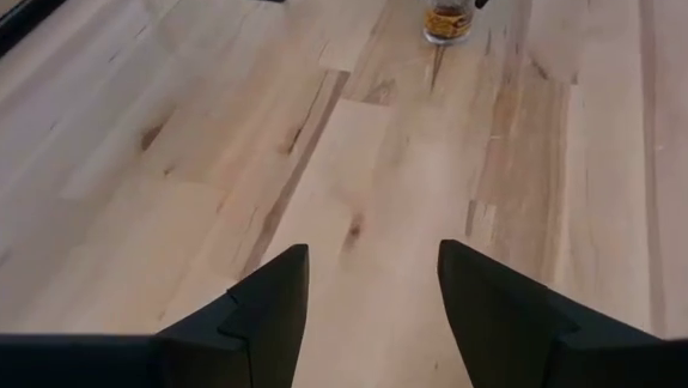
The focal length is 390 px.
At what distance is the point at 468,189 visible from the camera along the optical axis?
0.26 metres

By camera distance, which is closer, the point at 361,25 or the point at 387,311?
the point at 387,311

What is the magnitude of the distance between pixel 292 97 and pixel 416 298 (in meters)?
0.19

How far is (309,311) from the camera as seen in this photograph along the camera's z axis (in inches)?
9.01

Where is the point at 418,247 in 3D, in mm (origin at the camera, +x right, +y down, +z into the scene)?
(46, 33, 244)

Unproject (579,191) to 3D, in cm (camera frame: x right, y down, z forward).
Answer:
(15.5, -0.2, 25.5)

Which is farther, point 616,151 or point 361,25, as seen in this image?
point 361,25

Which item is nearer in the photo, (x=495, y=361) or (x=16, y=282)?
(x=495, y=361)

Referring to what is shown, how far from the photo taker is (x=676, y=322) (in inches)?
8.21

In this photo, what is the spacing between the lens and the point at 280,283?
0.08 m

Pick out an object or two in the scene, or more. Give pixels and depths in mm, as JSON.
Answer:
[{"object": "jar", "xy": [449, 14], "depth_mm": 322}]

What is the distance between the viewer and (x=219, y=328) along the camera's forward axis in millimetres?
62

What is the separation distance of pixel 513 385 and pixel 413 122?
0.812ft

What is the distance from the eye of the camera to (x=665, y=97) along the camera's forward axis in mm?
289

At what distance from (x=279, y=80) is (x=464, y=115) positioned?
15.8cm

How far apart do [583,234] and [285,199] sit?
0.19 meters

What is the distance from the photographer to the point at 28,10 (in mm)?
420

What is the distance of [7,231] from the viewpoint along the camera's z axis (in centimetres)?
27.8
